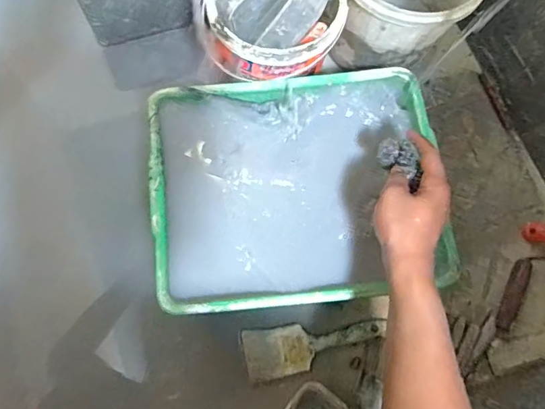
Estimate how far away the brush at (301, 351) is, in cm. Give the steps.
Edges: (241, 350), (385, 334)
True size across the view ≈ 20.3 cm
Size in pixels = sqrt((385 - 241)^2 + (350 - 334)^2) = 145 px
Focal length ≈ 460 px
Depth = focal length * true size / size in pixels = 460 * 20.3 / 145 = 64.4 cm
